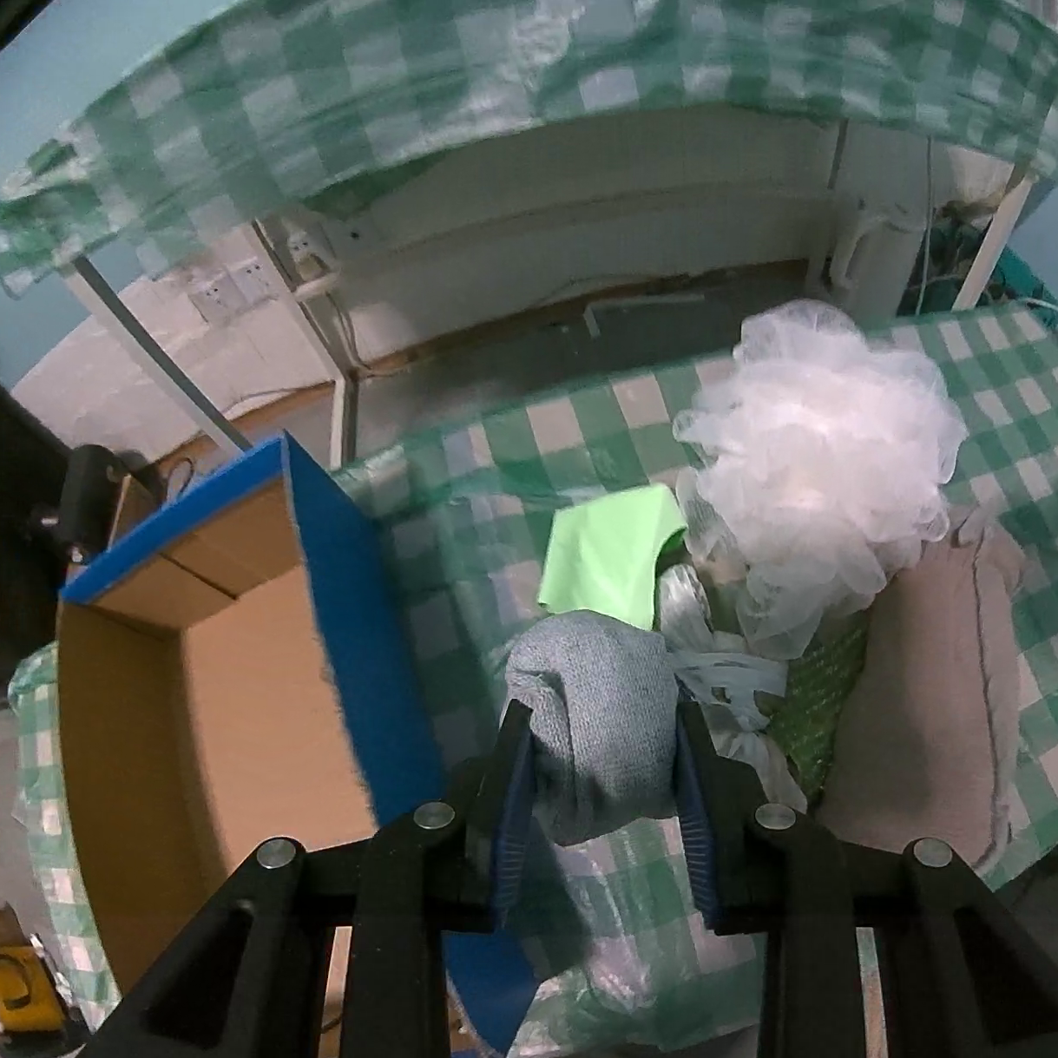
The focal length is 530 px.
Input: For the grey fleece cloth near column 595, row 683 to end up at the cardboard box near column 239, row 695, does it shift right or left? Format: JSON
Output: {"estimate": "left"}
Input: Moving the green-and-white checked cover near column 465, row 499 toward the cardboard box near column 239, row 695: is that a move to the left or to the right in this view? Format: JSON
Output: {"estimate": "left"}
Input: Suppose the fingers open to 70 millimetres. Is the grey fleece cloth near column 595, row 683 too wide to slip between them? Format: JSON
Output: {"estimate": false}
Input: To place the green cloth near column 605, row 546 at the cardboard box near column 239, row 695, which direction across the image would it travel, left or right? Format: JSON
Output: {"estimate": "left"}
Input: In the image, should the grey fleece cloth near column 595, row 683 move up or down to reach the green-and-white checked cover near column 465, row 499? Format: JSON
Output: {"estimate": "up"}
